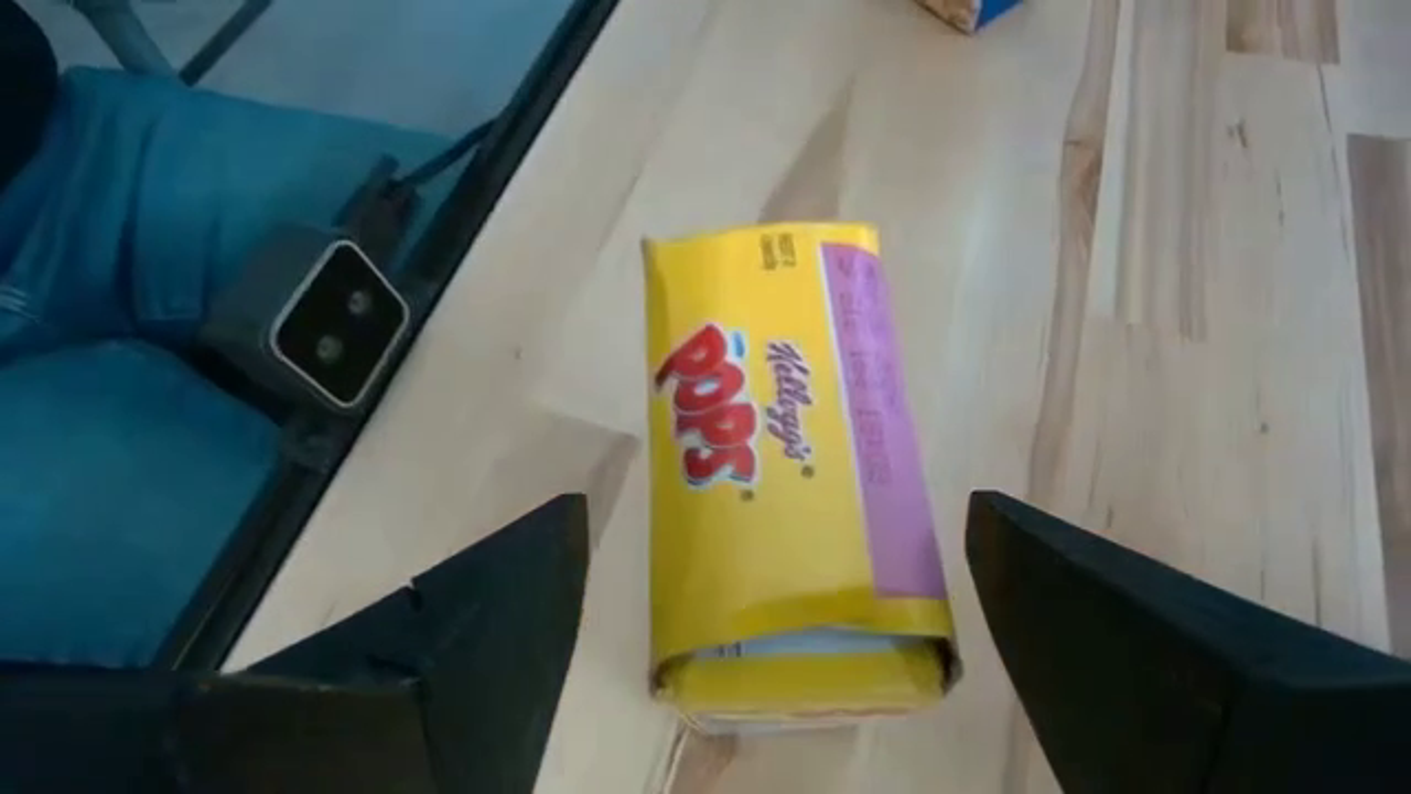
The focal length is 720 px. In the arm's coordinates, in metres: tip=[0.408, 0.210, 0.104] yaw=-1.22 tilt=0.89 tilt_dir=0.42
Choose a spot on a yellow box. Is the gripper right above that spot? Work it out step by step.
Yellow box: at (788, 468)
Spot straight below the gripper: (791, 521)
Offset right in the image ≈ -0.001 m
Offset up in the image ≈ 0.000 m
Image right, in the arm's axes = (cos(yaw), sin(yaw)) = (cos(-1.22), sin(-1.22)) = (0.344, -0.939)
Image up, in the arm's axes = (-sin(yaw), cos(yaw)) = (0.939, 0.344)
Move = offset right × image right + offset up × image up = -0.001 × (0.344, -0.939) + 0.000 × (0.939, 0.344) = (0.000, 0.001) m
Target = tip + move = (0.408, 0.210) + (0.000, 0.001) = (0.408, 0.211) m
Length of the move = √(0.000² + 0.001²) = 0.001 m
Lined up (within 0.02 m)? 0.001 < 0.02, so yes
